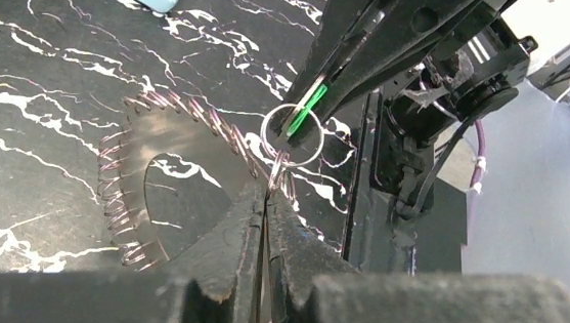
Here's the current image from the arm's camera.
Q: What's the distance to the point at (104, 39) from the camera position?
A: roughly 37.0 centimeters
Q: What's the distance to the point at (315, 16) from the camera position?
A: roughly 52.1 centimeters
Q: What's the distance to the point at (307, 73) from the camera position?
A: roughly 17.3 centimeters
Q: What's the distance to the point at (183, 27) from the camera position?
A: roughly 41.8 centimeters
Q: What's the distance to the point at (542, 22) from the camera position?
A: roughly 36.5 centimeters
